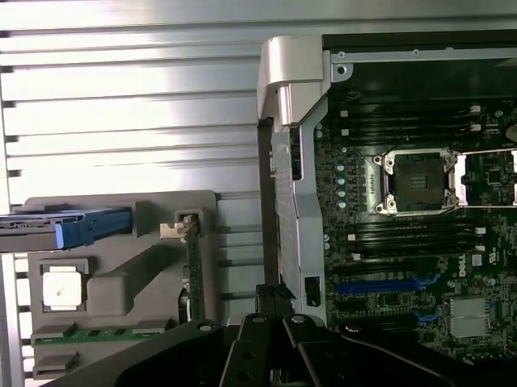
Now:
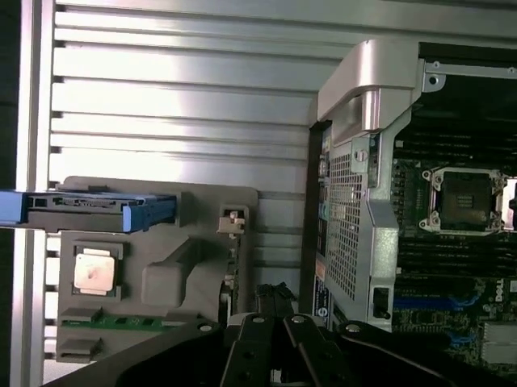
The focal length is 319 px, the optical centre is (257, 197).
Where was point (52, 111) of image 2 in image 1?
[6, 136]
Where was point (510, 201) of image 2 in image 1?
[462, 178]
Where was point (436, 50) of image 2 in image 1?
[339, 40]
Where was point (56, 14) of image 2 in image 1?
[1, 40]
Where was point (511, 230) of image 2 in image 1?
[465, 205]
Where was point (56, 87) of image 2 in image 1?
[7, 112]
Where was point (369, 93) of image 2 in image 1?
[282, 88]
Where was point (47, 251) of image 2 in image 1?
[16, 273]
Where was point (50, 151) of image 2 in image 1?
[8, 176]
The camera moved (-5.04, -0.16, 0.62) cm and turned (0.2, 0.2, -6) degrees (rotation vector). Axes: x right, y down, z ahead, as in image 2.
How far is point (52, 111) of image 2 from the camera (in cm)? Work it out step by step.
Match in image 1: (6, 136)
Lens distortion: small
With the camera's turn undone = (6, 136) rotated by (-0.2, -0.2, 6) degrees = (12, 111)
Disparity in x = 12 − 52 = -40 px
Pixels from centre = 12 − 257 = -245 px
Depth = (focal length × move right − pixels from centre × move ahead) / disparity = (319 × (-5.04) − (-245) × 0.62) / (-40) = (-1607.76 − (-151.9)) / (-40) = -1455.86 / (-40) = 36.4 cm
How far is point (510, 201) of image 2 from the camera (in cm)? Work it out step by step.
Match in image 1: (462, 178)
Lens distortion: small
With the camera's turn undone = (462, 178) rotated by (-0.2, -0.2, 6) degrees = (461, 201)
Disparity in x = 461 − 510 = -49 px
Pixels from centre = 461 − 257 = 204 px
Depth = (focal length × move right − pixels from centre × move ahead) / disparity = (319 × (-5.04) − 204 × 0.62) / (-49) = (-1607.76 − 126.48) / (-49) = -1734.24 / (-49) = 35.4 cm
